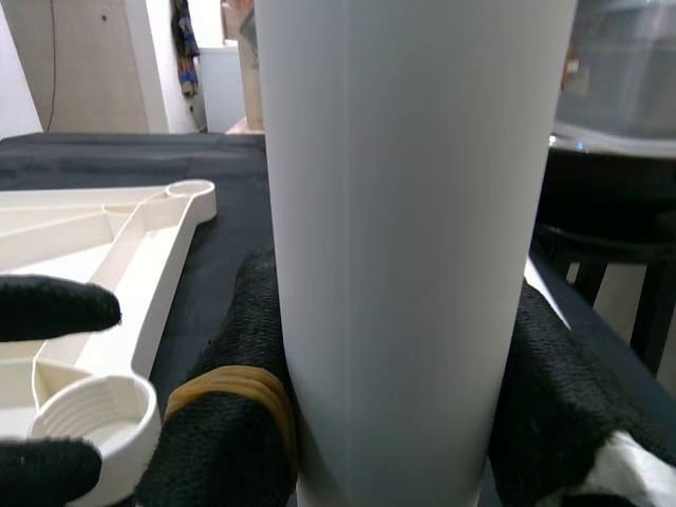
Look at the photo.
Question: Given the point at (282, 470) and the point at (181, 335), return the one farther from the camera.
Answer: The point at (181, 335)

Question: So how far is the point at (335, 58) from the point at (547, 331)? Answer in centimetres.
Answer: 5.0 cm

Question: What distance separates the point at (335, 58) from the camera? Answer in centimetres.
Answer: 5.2 cm

